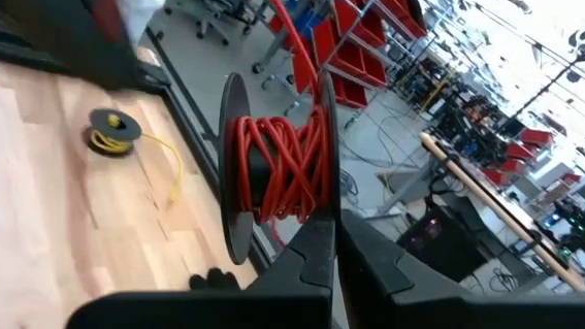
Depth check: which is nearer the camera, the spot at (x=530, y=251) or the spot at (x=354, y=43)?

It's the spot at (x=530, y=251).

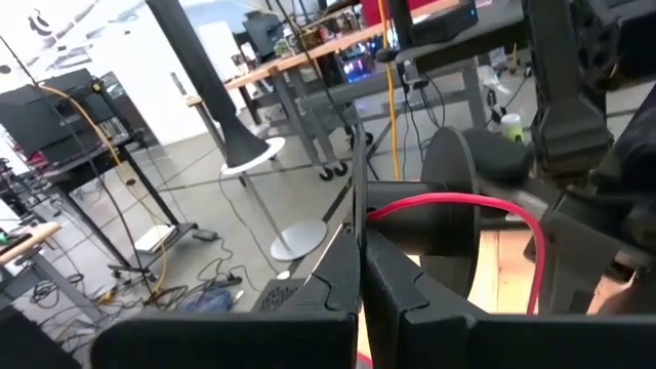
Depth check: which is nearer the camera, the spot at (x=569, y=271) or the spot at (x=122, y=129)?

It's the spot at (x=569, y=271).

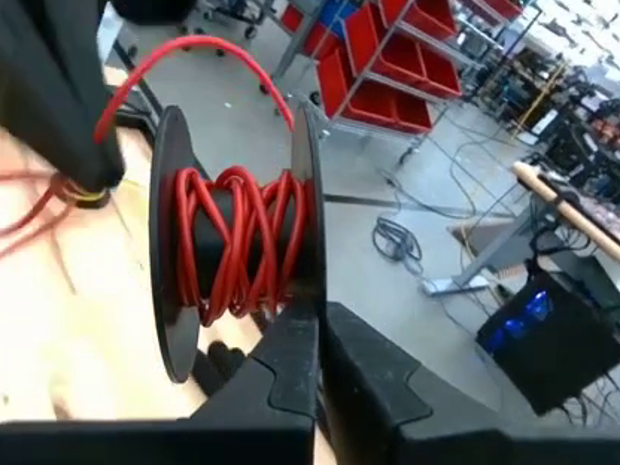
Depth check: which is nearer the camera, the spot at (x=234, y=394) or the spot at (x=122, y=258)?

It's the spot at (x=234, y=394).

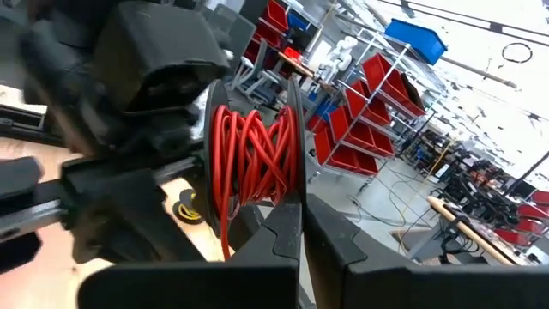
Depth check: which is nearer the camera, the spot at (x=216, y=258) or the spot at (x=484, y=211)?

It's the spot at (x=216, y=258).

